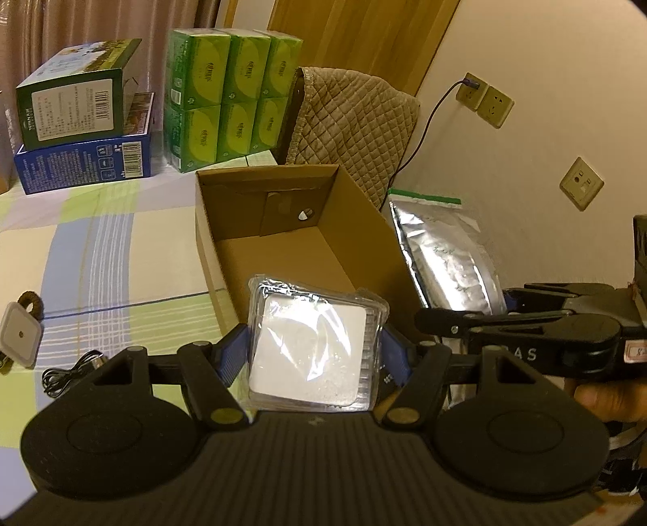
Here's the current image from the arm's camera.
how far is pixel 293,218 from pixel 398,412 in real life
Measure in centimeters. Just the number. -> 43.6
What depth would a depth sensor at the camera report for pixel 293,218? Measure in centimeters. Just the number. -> 48.3
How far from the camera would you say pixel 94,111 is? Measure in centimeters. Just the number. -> 34.4
